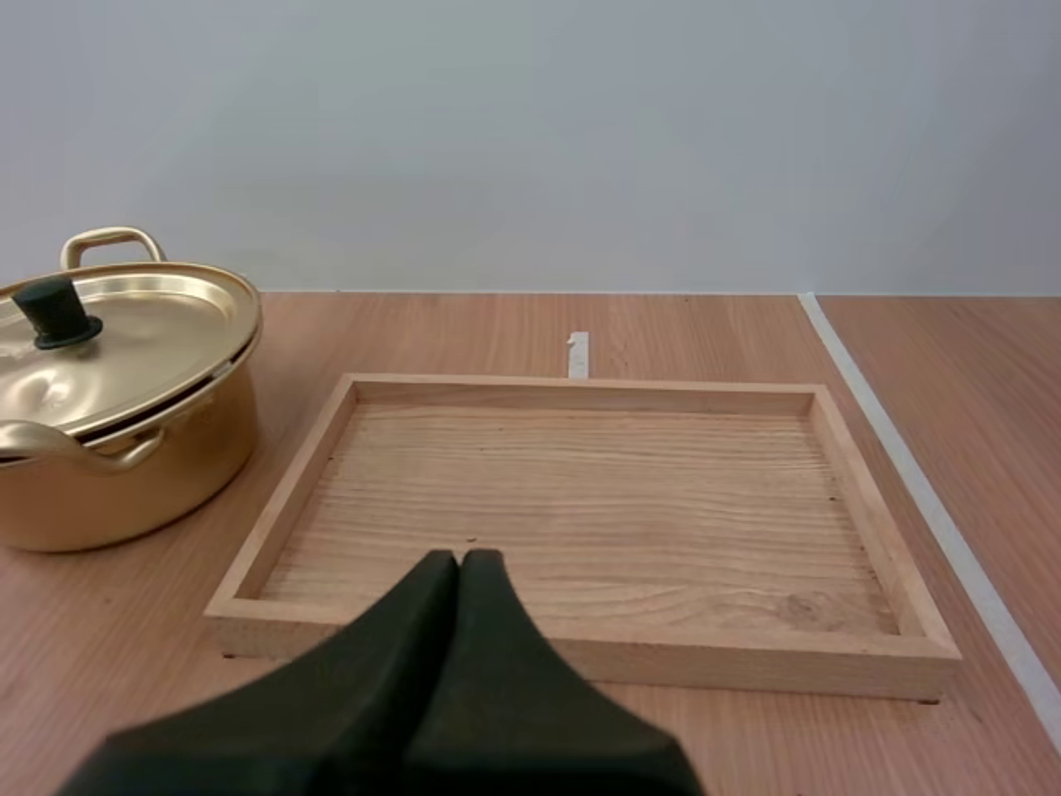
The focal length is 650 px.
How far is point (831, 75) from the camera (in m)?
0.384
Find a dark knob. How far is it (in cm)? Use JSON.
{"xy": [50, 302], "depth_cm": 27.5}
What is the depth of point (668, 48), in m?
0.381
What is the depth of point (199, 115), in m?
0.422
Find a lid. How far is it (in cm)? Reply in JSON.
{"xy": [156, 327], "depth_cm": 30.5}
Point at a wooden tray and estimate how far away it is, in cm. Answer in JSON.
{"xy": [698, 534], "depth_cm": 27.5}
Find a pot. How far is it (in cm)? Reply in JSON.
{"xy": [130, 418], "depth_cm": 24.9}
